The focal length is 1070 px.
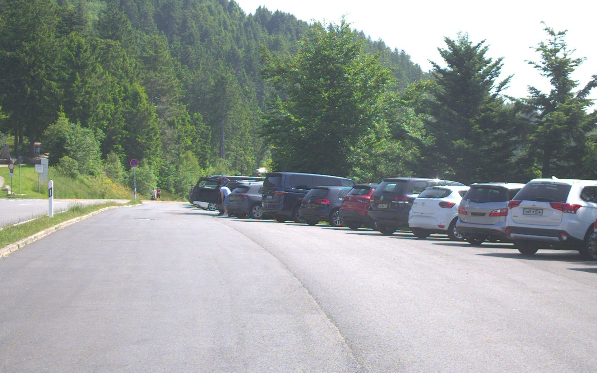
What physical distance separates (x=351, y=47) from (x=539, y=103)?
35.2 feet

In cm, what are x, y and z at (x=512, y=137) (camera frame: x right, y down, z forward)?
(849, -177, 4192)

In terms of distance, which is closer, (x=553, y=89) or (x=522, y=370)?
(x=522, y=370)

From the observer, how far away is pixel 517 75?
142 ft

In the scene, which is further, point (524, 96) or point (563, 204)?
point (524, 96)

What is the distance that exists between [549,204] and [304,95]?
30084 mm

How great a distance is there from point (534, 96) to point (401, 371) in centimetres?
3660

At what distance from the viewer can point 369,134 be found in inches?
1991

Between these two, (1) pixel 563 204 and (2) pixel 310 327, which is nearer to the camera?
(2) pixel 310 327

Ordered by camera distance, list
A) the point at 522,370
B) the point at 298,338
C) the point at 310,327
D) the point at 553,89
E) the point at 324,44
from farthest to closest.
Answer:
the point at 324,44, the point at 553,89, the point at 310,327, the point at 298,338, the point at 522,370

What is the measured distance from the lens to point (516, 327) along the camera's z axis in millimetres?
10879

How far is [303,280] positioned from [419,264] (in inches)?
156

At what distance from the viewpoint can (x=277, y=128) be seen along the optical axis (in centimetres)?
5968

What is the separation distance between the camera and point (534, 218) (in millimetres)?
22221

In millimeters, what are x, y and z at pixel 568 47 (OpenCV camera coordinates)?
(10920, -5399, 42706)

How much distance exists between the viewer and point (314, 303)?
488 inches

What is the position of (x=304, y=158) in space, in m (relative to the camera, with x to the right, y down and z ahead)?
(0.41, -1.14, 51.60)

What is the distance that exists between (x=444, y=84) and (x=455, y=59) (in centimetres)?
786

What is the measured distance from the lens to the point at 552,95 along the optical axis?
42076 mm

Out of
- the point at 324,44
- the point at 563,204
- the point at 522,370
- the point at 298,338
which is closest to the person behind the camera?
the point at 522,370

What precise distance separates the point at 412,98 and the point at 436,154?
315 inches

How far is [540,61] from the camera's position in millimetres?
43418

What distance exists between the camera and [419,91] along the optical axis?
50930 millimetres
